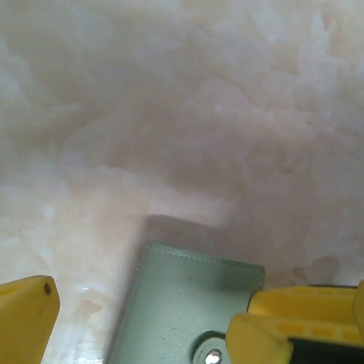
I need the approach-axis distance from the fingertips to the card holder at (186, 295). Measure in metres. About 0.044 metres.
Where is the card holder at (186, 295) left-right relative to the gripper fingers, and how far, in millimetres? For the card holder at (186, 295): 10 millimetres to the left.
